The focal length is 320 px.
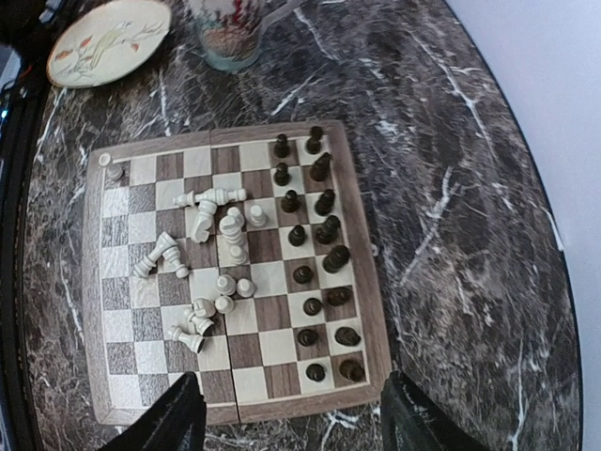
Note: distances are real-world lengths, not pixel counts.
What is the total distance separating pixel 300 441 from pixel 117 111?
1.414 feet

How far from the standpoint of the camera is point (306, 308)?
27.6 cm

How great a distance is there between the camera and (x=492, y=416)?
0.28 metres

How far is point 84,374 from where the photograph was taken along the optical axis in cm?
26.2

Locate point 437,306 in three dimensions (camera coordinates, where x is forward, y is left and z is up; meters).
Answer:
(0.318, -0.158, -0.087)

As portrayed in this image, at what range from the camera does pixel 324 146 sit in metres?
0.33

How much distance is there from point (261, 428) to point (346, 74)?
43.1 cm

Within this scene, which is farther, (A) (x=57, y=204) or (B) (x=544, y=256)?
(B) (x=544, y=256)

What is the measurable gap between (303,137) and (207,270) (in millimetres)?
166

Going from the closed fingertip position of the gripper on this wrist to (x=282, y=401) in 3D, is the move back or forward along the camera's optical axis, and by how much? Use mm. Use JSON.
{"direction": "forward", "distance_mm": 161}

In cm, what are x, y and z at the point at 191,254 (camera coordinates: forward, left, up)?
(28.5, 9.2, -2.5)

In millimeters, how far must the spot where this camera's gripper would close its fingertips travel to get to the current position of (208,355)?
193

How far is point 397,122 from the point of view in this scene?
38.1cm

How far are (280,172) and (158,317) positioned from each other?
0.17 metres

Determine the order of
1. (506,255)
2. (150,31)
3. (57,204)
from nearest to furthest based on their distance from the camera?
(57,204) → (506,255) → (150,31)

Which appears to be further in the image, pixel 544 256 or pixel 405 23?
pixel 405 23

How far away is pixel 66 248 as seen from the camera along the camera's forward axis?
0.973 ft

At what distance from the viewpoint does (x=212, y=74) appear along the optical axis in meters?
0.38

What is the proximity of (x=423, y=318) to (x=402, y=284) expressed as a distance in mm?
44

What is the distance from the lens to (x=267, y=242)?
294 millimetres

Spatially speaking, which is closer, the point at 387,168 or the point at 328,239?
the point at 328,239

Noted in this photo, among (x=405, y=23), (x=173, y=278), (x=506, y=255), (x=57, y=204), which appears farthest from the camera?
(x=405, y=23)

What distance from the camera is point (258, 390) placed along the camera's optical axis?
25.6cm

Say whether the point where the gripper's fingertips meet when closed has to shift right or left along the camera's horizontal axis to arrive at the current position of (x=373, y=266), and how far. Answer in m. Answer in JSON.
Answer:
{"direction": "right", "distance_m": 0.076}

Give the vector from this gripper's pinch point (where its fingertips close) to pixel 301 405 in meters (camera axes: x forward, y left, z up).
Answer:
(0.161, -0.008, -0.106)

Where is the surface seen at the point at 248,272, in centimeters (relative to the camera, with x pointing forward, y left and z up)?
(28.5, 3.9, -4.2)

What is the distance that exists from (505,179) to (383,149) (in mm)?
189
